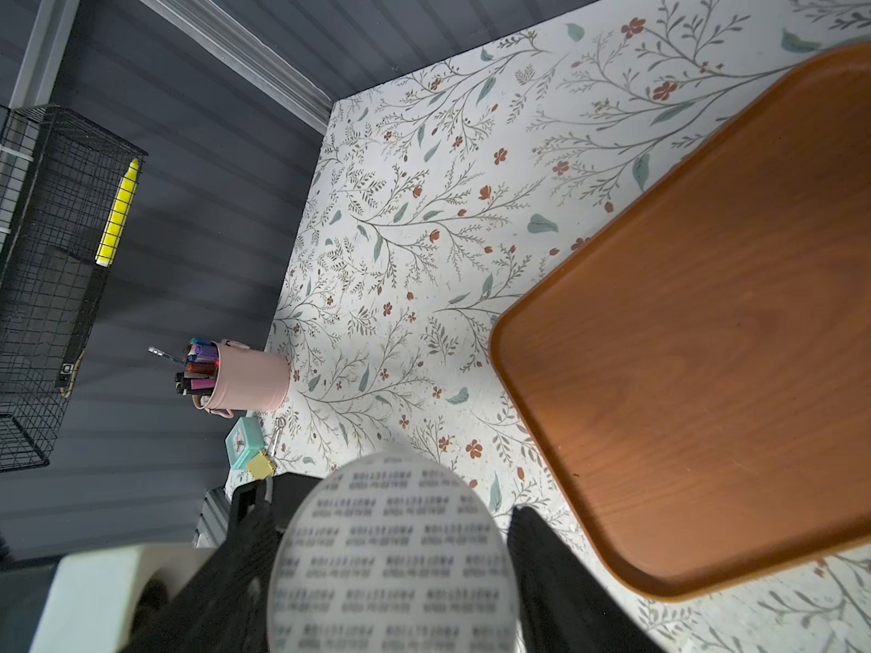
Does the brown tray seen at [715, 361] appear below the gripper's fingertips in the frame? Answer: No
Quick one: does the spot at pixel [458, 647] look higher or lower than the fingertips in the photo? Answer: Lower
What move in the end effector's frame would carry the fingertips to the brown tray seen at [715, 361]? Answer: Right by 0.211 m, down by 0.043 m and forward by 0.145 m
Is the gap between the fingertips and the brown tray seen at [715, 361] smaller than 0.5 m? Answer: Yes
